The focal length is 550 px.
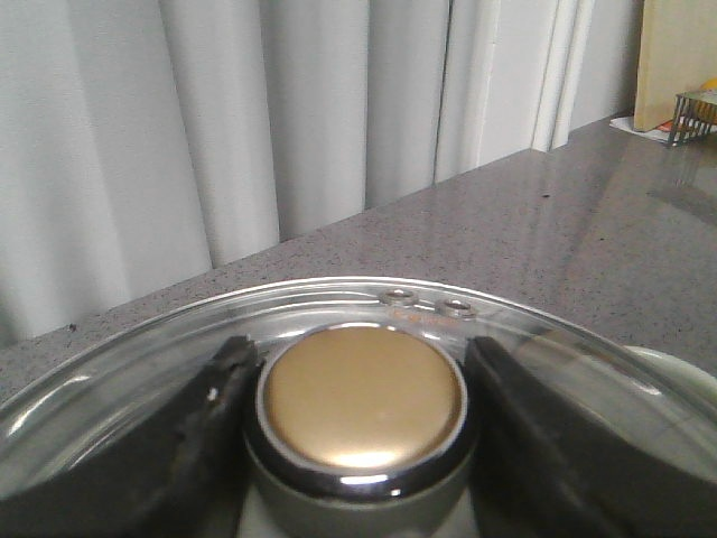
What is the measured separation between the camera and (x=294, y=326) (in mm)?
207

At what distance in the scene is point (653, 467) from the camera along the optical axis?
6.9 centimetres

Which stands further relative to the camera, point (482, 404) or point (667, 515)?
point (482, 404)

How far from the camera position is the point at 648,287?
485 mm

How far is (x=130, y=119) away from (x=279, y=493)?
35.7 centimetres

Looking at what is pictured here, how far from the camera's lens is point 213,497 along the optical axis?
82 mm

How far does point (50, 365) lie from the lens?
382 millimetres

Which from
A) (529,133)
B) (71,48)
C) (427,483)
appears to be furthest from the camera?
(529,133)

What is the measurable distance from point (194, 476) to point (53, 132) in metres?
0.353

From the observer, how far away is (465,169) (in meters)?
0.718

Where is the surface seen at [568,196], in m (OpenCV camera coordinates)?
(0.243, -0.058, 0.644)

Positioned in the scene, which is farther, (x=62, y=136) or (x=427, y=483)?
(x=62, y=136)

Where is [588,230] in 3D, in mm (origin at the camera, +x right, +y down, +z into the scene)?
(238, -17, 575)

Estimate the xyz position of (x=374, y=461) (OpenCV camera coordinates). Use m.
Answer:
(0.002, 0.032, 0.082)

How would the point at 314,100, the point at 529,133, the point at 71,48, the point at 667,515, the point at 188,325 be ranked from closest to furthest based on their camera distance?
the point at 667,515, the point at 188,325, the point at 71,48, the point at 314,100, the point at 529,133

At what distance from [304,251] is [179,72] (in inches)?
7.49

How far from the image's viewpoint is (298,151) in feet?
1.788

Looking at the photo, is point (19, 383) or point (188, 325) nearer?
point (188, 325)

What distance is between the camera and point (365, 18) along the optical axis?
48.9cm

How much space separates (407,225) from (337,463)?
19.68 inches

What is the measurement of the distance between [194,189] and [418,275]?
205 millimetres

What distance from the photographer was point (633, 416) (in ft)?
0.558

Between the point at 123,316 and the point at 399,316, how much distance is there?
290 mm
